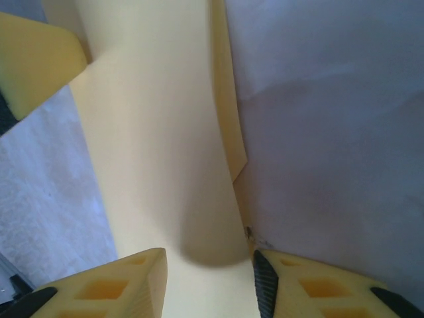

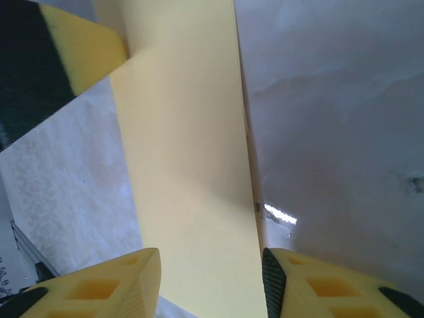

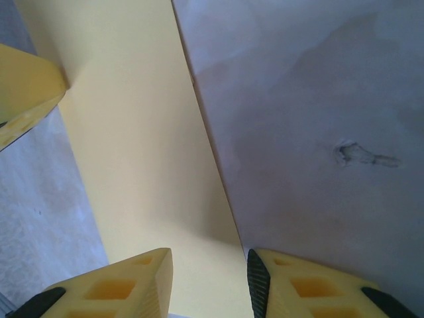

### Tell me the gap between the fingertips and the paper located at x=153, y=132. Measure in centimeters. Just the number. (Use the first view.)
5.4

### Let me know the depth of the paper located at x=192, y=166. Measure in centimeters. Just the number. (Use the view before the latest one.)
12.5

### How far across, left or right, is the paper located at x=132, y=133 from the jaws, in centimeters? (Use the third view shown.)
left by 3.4

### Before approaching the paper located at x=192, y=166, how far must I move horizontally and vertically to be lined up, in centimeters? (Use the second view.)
left by 1.0; up by 1.6

